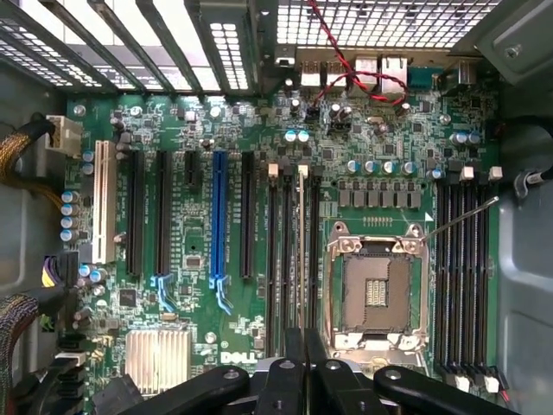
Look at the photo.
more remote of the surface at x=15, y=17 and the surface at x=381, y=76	surface at x=381, y=76
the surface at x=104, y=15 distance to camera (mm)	152
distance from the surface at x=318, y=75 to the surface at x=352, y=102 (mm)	35
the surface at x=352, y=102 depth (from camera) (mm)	252
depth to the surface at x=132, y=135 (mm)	250
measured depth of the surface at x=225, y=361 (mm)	249
